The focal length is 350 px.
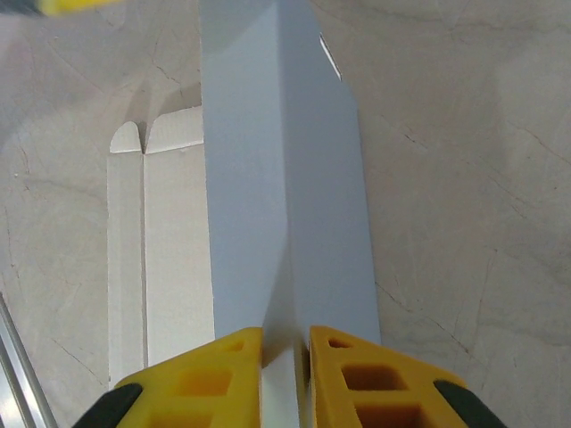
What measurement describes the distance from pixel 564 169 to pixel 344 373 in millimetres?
192

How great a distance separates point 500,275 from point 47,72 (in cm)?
38.3

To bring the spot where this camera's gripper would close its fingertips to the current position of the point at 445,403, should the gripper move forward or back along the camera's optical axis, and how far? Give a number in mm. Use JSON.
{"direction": "back", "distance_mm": 37}

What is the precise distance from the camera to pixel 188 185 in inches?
9.97

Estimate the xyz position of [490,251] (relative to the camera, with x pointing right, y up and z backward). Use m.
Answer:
(0.116, -0.020, -0.194)

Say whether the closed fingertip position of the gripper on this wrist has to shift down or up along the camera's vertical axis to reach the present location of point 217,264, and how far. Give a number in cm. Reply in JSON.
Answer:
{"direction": "up", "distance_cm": 2.1}

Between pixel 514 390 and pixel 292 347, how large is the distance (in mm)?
165

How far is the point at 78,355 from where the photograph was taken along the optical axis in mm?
267

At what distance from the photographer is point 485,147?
0.200m

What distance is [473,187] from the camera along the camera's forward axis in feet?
0.656

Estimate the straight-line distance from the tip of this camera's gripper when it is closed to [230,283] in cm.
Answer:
2.3

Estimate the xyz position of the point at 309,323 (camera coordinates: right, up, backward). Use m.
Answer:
(0.008, -0.030, -0.097)

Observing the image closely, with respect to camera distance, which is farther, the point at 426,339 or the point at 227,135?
the point at 426,339

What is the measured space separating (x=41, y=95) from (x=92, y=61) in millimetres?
59

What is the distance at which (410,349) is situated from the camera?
0.658ft

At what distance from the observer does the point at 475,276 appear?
19.5cm

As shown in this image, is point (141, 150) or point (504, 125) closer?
point (504, 125)

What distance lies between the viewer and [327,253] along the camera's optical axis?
4.81 inches

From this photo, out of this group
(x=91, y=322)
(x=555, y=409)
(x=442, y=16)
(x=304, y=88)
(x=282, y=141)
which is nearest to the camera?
(x=282, y=141)

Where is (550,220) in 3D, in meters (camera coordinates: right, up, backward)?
(0.145, -0.003, -0.187)

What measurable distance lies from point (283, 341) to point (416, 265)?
0.455 ft

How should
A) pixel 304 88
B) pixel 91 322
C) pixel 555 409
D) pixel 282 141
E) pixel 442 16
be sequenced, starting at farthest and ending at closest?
pixel 91 322
pixel 442 16
pixel 555 409
pixel 304 88
pixel 282 141

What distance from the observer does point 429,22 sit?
0.217 meters

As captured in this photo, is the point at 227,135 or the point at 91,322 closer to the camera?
the point at 227,135

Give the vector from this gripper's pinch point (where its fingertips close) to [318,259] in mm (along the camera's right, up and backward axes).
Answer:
(10, 21, -18)

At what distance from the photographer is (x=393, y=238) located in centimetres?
21.0

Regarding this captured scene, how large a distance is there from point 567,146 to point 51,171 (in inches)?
14.41
